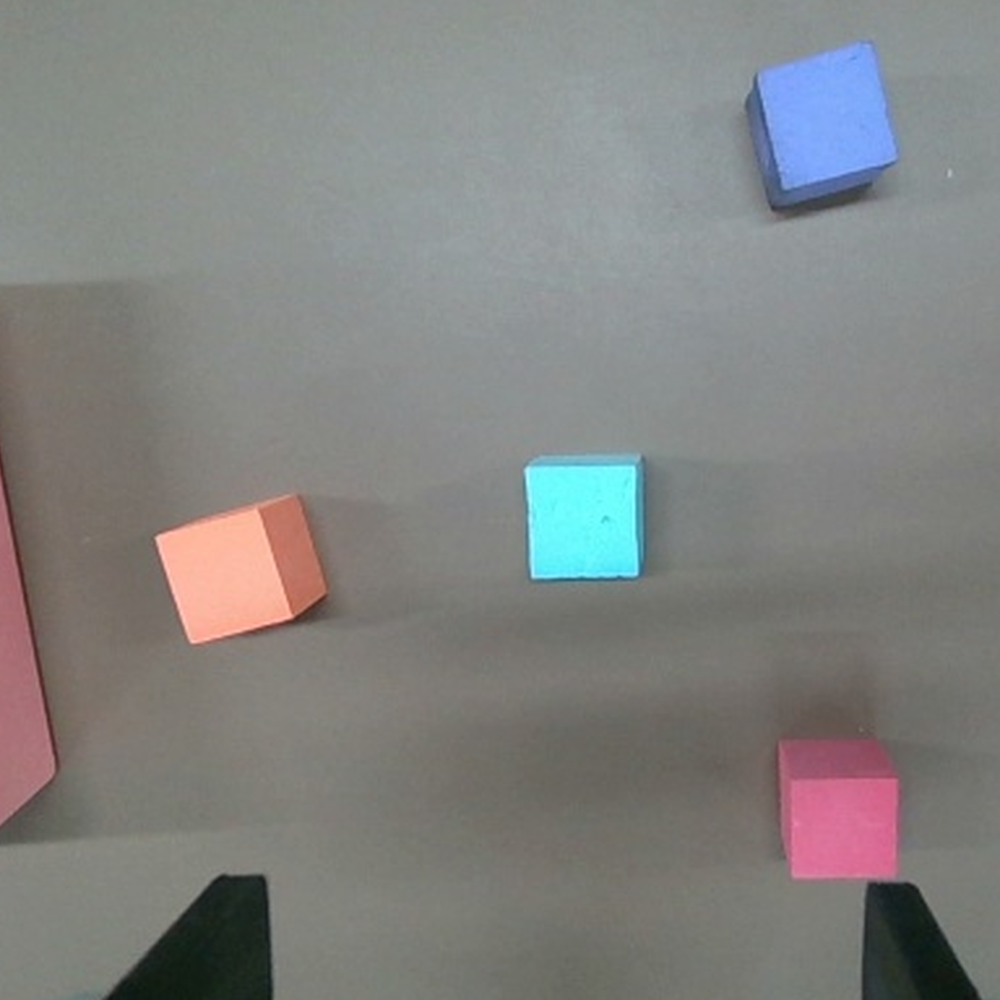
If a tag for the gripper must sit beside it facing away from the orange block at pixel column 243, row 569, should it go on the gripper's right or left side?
right
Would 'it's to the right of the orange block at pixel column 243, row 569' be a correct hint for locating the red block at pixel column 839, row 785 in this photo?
yes
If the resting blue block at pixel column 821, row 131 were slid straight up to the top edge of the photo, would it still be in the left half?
no
